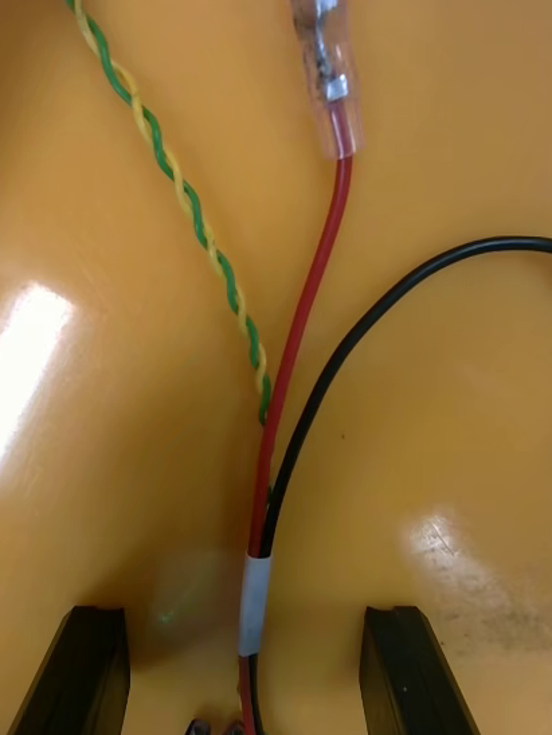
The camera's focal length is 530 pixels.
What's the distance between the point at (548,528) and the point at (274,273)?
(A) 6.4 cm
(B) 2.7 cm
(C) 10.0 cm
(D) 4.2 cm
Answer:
A
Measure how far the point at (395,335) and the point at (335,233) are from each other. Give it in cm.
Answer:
1.8 cm
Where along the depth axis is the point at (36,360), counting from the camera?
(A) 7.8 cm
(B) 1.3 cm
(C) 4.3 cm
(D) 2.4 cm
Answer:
A
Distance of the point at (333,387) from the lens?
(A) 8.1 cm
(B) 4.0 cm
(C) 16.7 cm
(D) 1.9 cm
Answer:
A
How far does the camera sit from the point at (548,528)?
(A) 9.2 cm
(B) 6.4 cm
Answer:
A
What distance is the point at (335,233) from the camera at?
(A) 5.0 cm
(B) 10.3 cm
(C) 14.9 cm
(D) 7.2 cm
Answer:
D
